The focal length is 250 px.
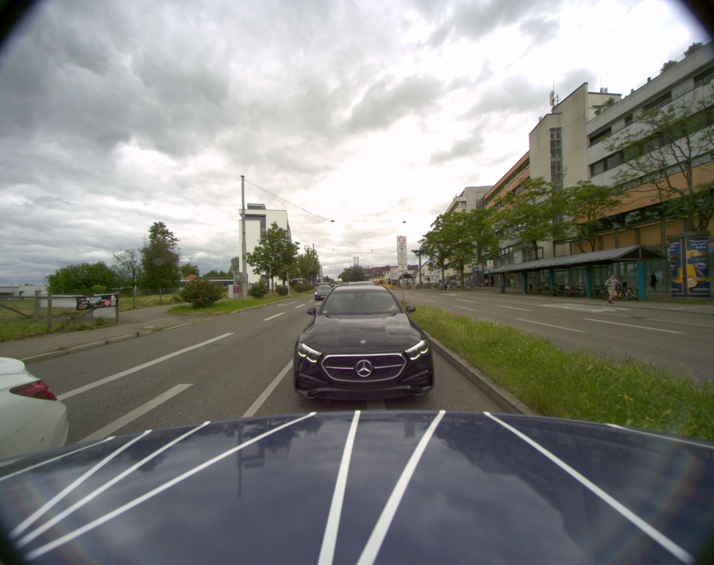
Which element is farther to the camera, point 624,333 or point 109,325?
point 109,325

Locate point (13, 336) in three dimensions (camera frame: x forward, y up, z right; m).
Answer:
(7.86, -1.59, -10.80)

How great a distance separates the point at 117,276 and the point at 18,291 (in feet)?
48.3

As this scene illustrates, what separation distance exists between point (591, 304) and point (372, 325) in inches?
798

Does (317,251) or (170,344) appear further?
(317,251)

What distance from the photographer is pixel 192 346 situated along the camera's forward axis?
7.28m

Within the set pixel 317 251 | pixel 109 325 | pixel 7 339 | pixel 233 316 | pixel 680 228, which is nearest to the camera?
pixel 7 339

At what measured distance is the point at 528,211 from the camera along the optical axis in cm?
2686

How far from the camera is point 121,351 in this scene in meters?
6.98

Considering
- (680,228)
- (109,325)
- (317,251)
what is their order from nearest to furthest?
(109,325)
(680,228)
(317,251)

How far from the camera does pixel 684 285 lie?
14958 millimetres

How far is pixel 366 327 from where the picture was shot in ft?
13.0

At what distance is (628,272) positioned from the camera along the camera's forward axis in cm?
2549

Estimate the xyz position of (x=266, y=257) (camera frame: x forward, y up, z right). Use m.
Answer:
(30.46, 3.37, -11.13)

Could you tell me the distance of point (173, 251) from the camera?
178 ft

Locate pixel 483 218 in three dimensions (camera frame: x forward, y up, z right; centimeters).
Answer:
(3625, 956, 1800)

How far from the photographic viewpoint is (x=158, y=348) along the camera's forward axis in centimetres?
717

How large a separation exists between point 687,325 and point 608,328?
4.22 meters

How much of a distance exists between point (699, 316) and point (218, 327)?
2170cm

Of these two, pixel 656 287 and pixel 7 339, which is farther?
pixel 656 287

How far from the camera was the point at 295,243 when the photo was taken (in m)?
30.0

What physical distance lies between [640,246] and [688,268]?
699cm

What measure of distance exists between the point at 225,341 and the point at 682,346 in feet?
41.9
